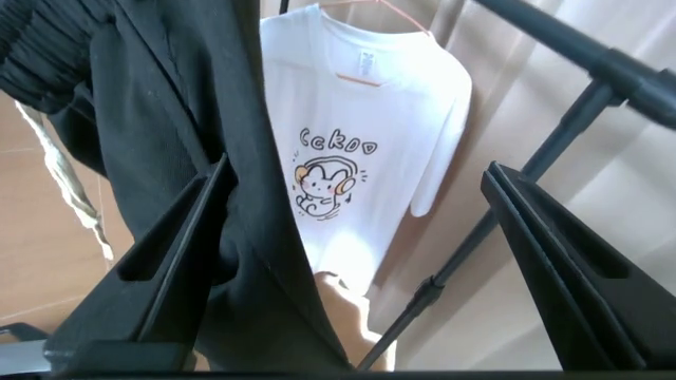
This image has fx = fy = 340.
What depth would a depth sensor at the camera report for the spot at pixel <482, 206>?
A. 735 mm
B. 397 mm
A
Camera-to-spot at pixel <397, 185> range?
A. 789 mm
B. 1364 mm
A
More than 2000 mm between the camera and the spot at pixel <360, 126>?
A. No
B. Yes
A
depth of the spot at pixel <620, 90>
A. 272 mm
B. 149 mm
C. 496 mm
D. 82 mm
A
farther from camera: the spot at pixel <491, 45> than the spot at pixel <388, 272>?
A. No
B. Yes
A
